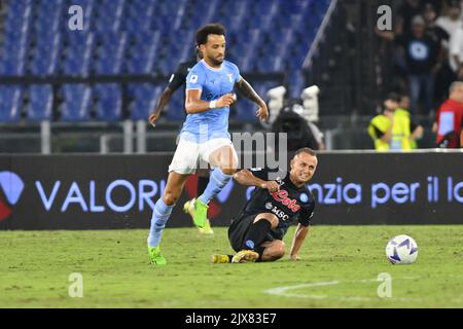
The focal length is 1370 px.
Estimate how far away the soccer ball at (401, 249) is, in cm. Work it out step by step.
Opposite edges: (385, 249), (418, 249)
True span ≈ 30.0 cm
Apparent span = 418 - 385 = 33 px
Depth = focal length × true span / apparent span = 1370 × 30.0 / 33 = 1245.5 cm
